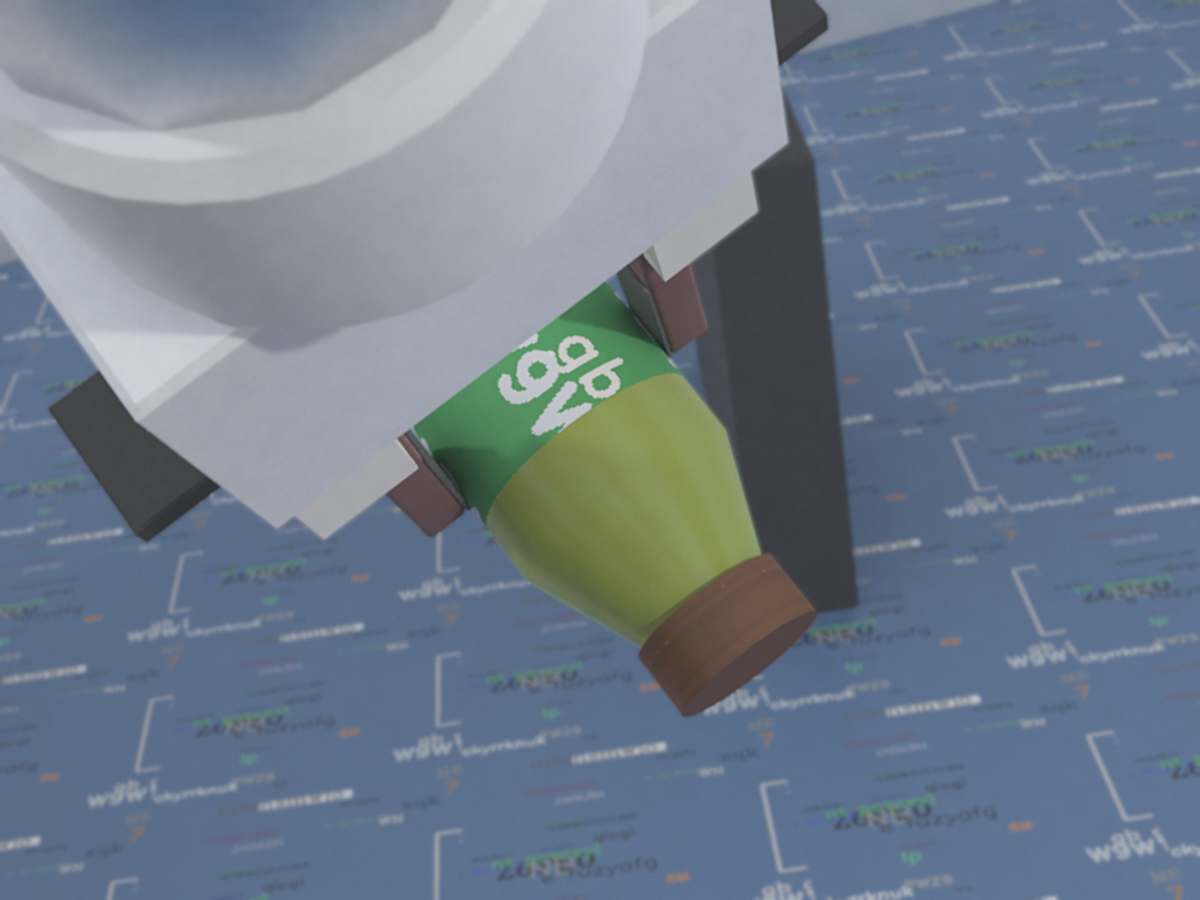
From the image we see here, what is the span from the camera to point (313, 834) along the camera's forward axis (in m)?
1.734

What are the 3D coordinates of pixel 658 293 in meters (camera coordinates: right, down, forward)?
(0.010, -0.026, 0.372)

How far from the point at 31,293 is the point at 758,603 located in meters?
2.591

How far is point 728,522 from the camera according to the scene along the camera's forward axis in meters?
0.385

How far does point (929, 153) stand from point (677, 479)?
2.525 meters

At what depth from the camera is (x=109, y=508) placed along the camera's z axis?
227.8 centimetres

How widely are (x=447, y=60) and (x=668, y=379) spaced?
0.198 meters

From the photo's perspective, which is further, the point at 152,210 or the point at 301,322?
the point at 301,322

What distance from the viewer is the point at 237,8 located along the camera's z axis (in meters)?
0.177

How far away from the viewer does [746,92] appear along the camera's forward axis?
10.85 inches

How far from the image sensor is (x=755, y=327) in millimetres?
1783

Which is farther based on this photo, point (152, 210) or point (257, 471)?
point (257, 471)

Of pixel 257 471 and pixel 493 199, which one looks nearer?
pixel 493 199

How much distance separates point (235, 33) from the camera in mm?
181

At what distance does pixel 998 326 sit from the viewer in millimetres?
2367

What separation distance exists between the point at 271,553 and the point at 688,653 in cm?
180.0

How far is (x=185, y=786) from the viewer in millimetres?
1817

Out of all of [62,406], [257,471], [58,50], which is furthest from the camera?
[62,406]

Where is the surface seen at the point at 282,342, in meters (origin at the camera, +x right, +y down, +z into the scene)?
(-0.036, -0.012, 0.249)

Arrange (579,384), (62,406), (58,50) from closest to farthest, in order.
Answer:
(58,50)
(62,406)
(579,384)

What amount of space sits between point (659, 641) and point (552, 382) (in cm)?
4.9

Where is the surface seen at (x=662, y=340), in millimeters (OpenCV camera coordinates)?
(11, -20, 395)

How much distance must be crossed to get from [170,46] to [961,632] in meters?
1.720
